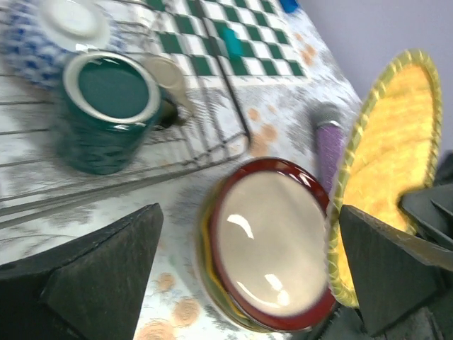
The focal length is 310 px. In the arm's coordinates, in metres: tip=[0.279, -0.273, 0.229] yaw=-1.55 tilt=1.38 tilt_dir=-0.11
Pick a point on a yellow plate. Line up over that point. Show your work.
Yellow plate: at (391, 150)
Going straight down, the gripper lands at: (132, 271)
Error right in the picture ~ 0.115 m
Error up in the picture ~ 0.066 m
Picture right, in the arm's axes = (cos(yaw), sin(yaw)) = (cos(-1.55), sin(-1.55)) = (0.021, -1.000)
Picture up, in the arm's axes = (-sin(yaw), cos(yaw)) = (1.000, 0.021)
Move = error right * picture right + error up * picture up = 0.115 * (0.021, -1.000) + 0.066 * (1.000, 0.021) = (0.068, -0.114) m
New position = tip + move = (0.279, -0.273) + (0.068, -0.114) = (0.347, -0.387) m
Distance to move = sqrt(0.068**2 + (-0.114)**2) = 0.133 m
Lined up before the move (within 0.02 m)? 0.133 >= 0.02, so no
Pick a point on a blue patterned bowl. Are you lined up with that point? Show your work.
Blue patterned bowl: at (58, 28)
Going straight down, the gripper lands at: (132, 271)
Error right in the picture ~ -0.120 m
Error up in the picture ~ 0.190 m
Picture right, in the arm's axes = (cos(yaw), sin(yaw)) = (cos(-1.55), sin(-1.55)) = (0.021, -1.000)
Picture up, in the arm's axes = (-sin(yaw), cos(yaw)) = (1.000, 0.021)
Move = error right * picture right + error up * picture up = -0.120 * (0.021, -1.000) + 0.190 * (1.000, 0.021) = (0.187, 0.124) m
New position = tip + move = (0.279, -0.273) + (0.187, 0.124) = (0.466, -0.149) m
Distance to move = sqrt(0.187**2 + 0.124**2) = 0.224 m
Lined up (within 0.02 m)? 0.224 >= 0.02, so no
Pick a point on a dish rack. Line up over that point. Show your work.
Dish rack: at (20, 187)
Going straight down, the gripper lands at: (132, 271)
Error right in the picture ~ -0.114 m
Error up in the picture ~ 0.064 m
Picture right, in the arm's axes = (cos(yaw), sin(yaw)) = (cos(-1.55), sin(-1.55)) = (0.021, -1.000)
Picture up, in the arm's axes = (-sin(yaw), cos(yaw)) = (1.000, 0.021)
Move = error right * picture right + error up * picture up = -0.114 * (0.021, -1.000) + 0.064 * (1.000, 0.021) = (0.062, 0.115) m
New position = tip + move = (0.279, -0.273) + (0.062, 0.115) = (0.341, -0.158) m
Distance to move = sqrt(0.062**2 + 0.115**2) = 0.131 m
Lined up before the move (within 0.02 m)? 0.131 >= 0.02, so no
